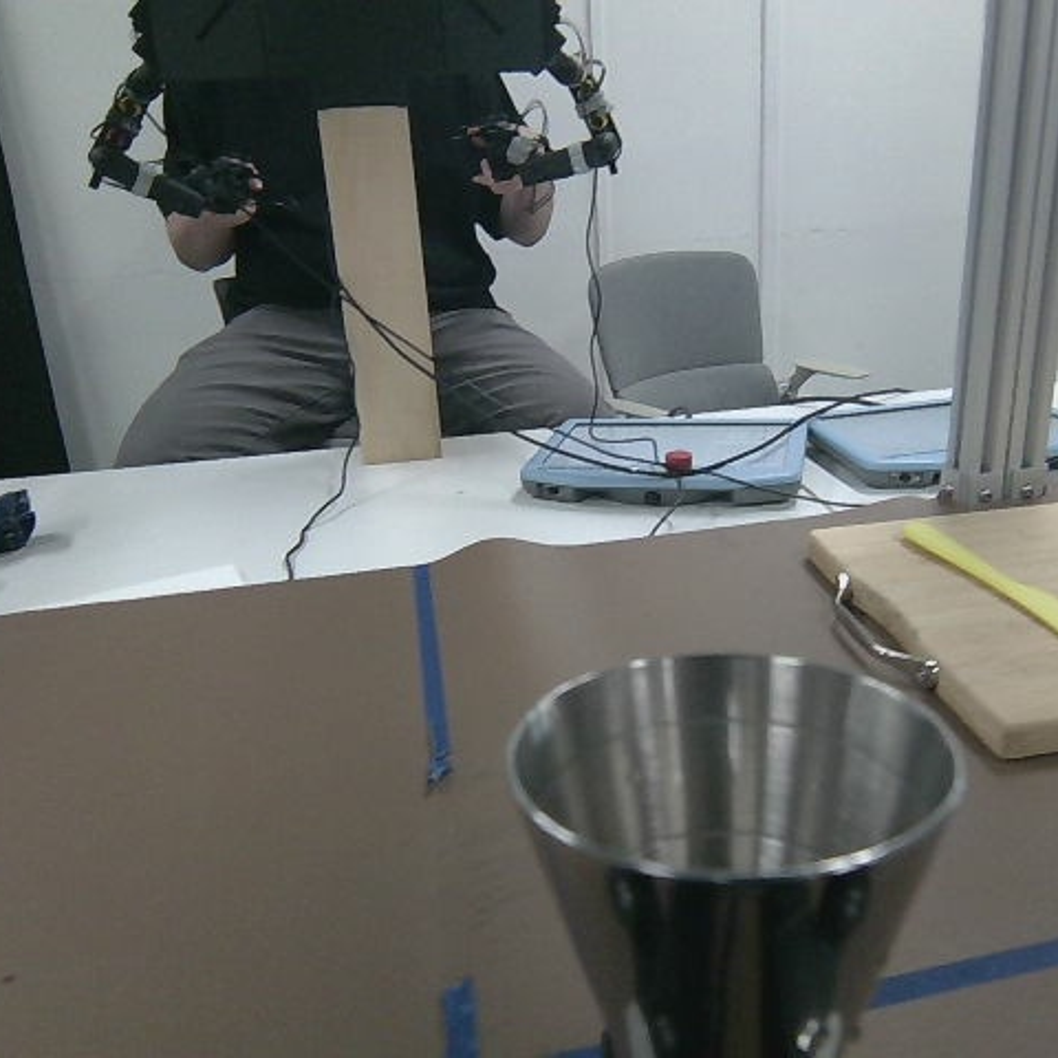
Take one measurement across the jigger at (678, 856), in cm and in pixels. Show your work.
True size ≈ 7.0 cm
Edge pixels: (538, 856), (929, 856)
Size in the image = 929 - 538 = 391 px
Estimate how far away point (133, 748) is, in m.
0.465
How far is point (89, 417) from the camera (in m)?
2.327
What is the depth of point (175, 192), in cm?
123.5
